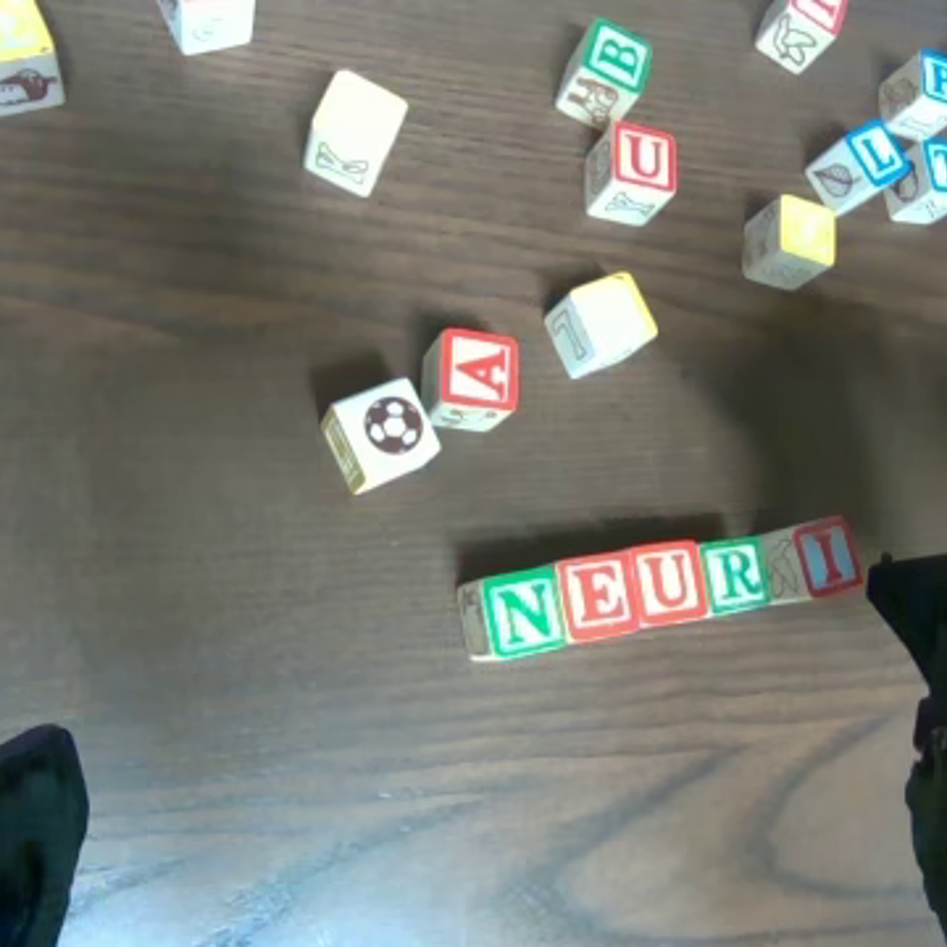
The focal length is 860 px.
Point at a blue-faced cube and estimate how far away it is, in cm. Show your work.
Location: (861, 167)
Opposite edges: (839, 142), (874, 195)
Apparent size = √((874 - 839)² + (195 - 142)²) = 64 px
Physical size ≈ 3.1 cm
Depth = focal length × physical size / apparent size = 860 × 3.1 / 64 = 41.7 cm
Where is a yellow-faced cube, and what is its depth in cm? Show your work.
Location: (790, 227)
Opposite edges: (789, 195), (789, 288)
Apparent size = 288 - 195 = 93 px
Physical size ≈ 4.2 cm
Depth = focal length × physical size / apparent size = 860 × 4.2 / 93 = 38.8 cm
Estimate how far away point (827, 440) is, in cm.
40.4
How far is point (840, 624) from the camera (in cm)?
38.4
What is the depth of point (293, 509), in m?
0.316
